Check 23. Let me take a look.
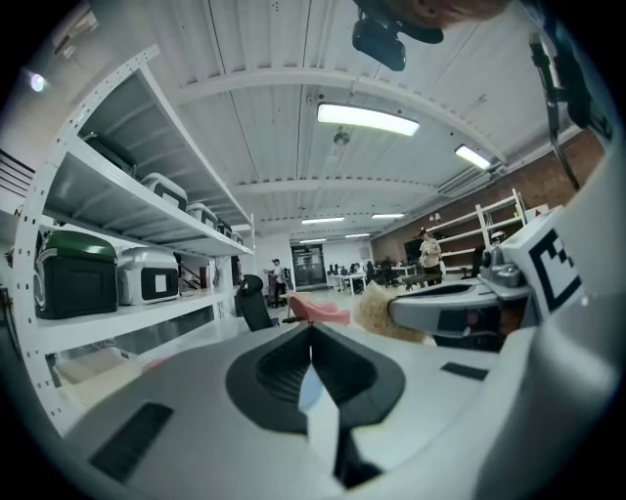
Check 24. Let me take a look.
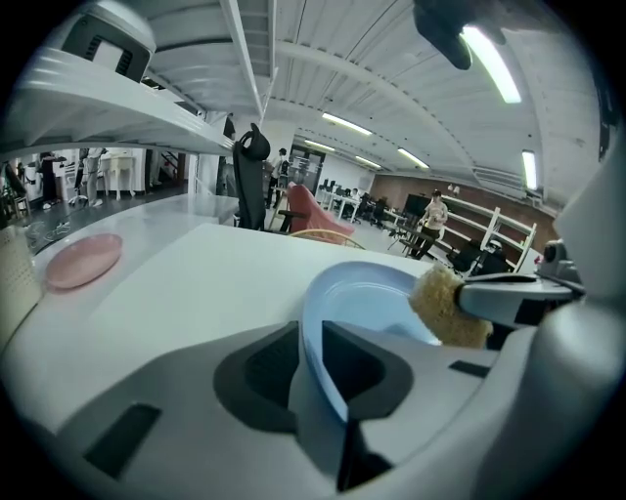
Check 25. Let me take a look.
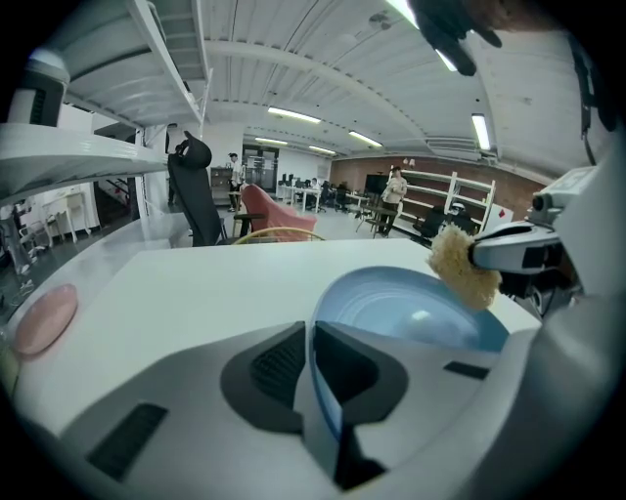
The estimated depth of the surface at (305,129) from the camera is 4.04 m.
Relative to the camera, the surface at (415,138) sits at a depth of 2.94 m.
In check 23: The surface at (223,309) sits 1.73 m from the camera.
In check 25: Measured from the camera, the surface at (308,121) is 3.47 m away.
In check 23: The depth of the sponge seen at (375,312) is 0.15 m.
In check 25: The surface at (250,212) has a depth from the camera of 1.29 m.
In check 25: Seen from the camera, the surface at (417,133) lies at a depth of 2.65 m.
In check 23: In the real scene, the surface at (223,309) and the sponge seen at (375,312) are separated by 2.13 m, point to point.
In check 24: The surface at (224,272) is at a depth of 0.18 m.
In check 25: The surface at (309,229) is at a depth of 1.50 m.
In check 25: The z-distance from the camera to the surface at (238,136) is 3.52 m.
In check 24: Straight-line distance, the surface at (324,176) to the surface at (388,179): 2.56 m.
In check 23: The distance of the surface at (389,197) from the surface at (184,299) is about 4.67 m.
